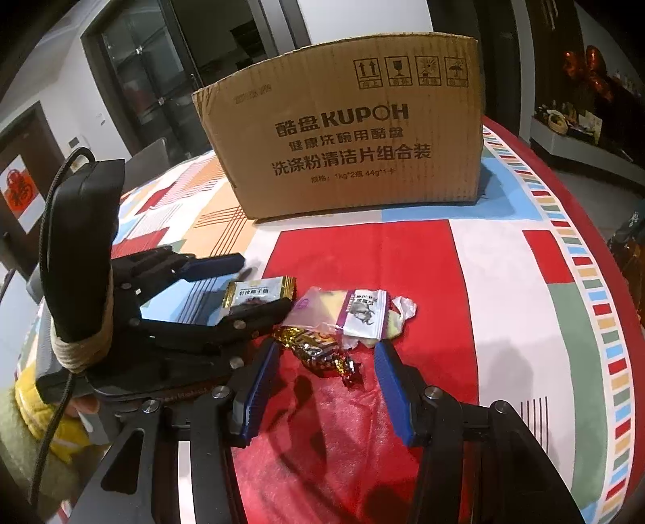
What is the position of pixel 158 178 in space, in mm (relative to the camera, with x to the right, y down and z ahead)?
(-526, -311, 606)

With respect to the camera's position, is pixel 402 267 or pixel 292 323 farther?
pixel 402 267

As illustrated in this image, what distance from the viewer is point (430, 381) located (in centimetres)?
12.0

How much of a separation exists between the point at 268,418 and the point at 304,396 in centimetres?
2.6

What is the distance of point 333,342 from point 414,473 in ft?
0.284

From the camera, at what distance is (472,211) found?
0.192 meters

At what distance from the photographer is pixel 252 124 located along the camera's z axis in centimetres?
16.5

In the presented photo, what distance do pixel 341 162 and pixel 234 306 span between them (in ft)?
0.466

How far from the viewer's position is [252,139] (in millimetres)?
177

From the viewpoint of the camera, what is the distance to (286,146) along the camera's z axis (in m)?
0.180

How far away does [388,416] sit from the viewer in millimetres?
114

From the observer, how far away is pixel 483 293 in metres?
0.143

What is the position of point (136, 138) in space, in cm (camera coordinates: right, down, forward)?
(-147.3, -108.6, 127.4)

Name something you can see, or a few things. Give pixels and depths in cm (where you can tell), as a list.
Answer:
- yellow-green sleeve (32, 411)
- purple-white packet (365, 312): 14.1 cm
- cardboard box (355, 141): 17.0 cm
- gold-brown twisted candy (319, 355): 13.2 cm
- clear pink packet (323, 310)

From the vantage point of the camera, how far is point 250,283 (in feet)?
0.611

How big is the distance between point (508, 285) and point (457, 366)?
0.238ft

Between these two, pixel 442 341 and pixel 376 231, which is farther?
pixel 376 231

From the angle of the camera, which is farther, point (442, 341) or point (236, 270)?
point (236, 270)
